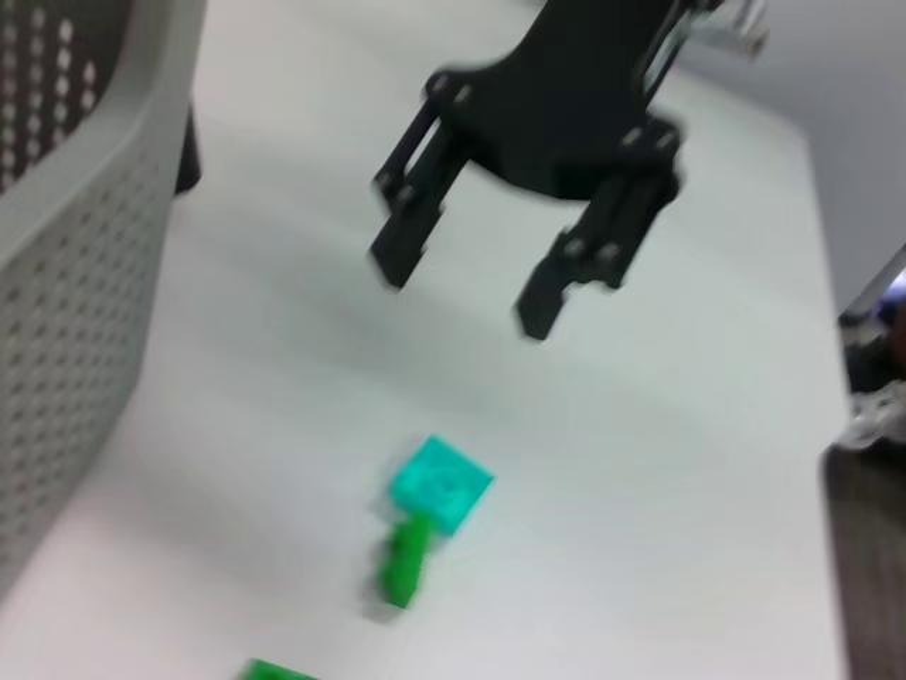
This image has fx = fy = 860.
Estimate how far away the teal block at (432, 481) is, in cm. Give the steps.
Physical size: about 3.0 cm
Edges: (408, 463), (470, 508)
Size in the image = sqrt((470 - 408)^2 + (508 - 463)^2) = 77 px
Distance = focal length * physical size / size in the image = 860 * 3.0 / 77 = 33.5 cm
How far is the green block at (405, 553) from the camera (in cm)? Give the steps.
Physical size: about 3.2 cm
Edges: (391, 603), (417, 515)
Size in the image = sqrt((417 - 391)^2 + (603 - 515)^2) = 92 px
Distance = focal length * physical size / size in the image = 860 * 3.2 / 92 = 29.9 cm
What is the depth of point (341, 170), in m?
0.48
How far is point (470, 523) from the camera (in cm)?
34.2
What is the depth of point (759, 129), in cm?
72.1
